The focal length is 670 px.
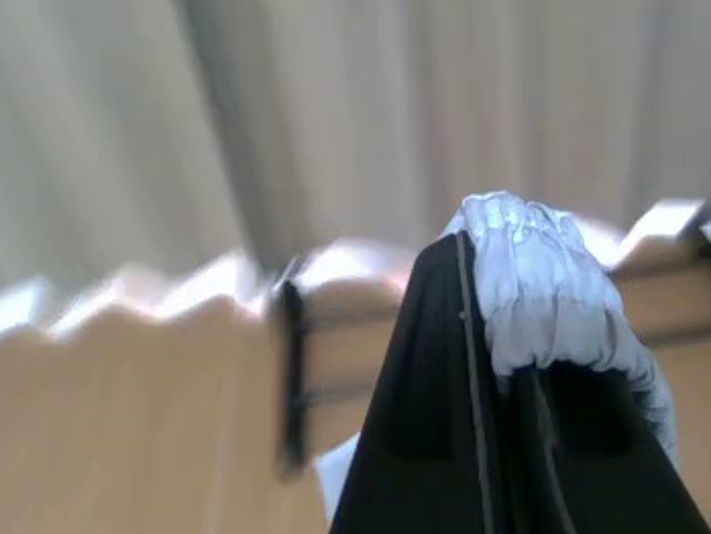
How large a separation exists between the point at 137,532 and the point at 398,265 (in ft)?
1.902

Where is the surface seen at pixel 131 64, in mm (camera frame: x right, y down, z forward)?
(-316, -291, 999)

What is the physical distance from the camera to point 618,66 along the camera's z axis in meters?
0.956

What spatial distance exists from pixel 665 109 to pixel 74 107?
35.76 inches

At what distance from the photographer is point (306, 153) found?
111.3 centimetres

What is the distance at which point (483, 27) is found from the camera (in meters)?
0.934

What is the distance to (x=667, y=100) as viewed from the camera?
102.9 centimetres

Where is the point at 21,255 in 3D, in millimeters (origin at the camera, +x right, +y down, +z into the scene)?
(-547, -18, 1163)

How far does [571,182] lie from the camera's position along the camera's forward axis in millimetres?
1110

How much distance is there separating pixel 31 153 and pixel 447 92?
0.649 metres

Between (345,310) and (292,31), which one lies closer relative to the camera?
(292,31)

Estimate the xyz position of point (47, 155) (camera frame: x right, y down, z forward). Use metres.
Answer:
(-0.472, -0.172, 1.091)

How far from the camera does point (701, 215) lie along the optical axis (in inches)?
45.73

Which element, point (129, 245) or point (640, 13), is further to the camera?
point (129, 245)

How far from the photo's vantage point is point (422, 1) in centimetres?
92.2

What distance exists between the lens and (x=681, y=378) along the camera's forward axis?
0.950 meters

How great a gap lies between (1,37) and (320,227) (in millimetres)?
542

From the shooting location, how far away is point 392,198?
42.19 inches

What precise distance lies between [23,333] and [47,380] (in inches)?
5.95

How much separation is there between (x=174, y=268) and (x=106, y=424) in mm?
291

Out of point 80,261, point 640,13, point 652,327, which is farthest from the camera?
point 80,261

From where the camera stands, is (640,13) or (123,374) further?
(123,374)

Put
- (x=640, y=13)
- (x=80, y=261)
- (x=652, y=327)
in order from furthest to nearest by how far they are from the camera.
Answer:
(x=80, y=261)
(x=652, y=327)
(x=640, y=13)
